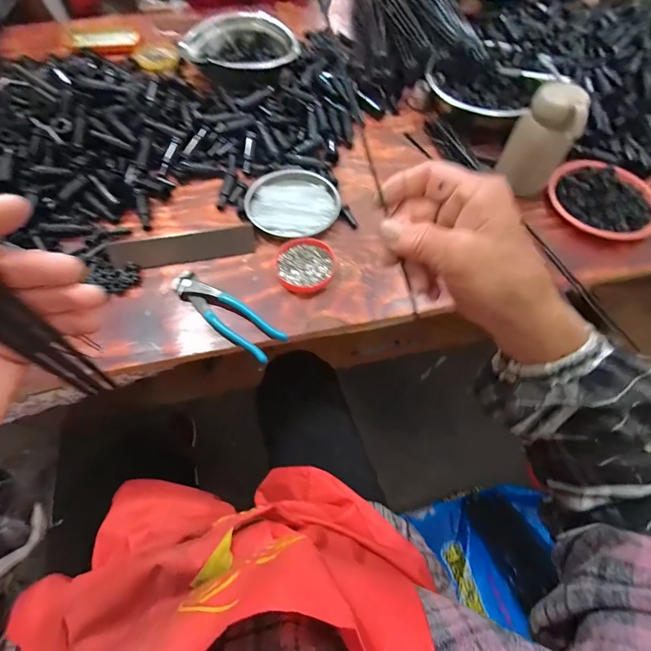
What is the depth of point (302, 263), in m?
0.488
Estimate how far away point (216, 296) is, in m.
0.453
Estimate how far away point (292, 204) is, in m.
0.541
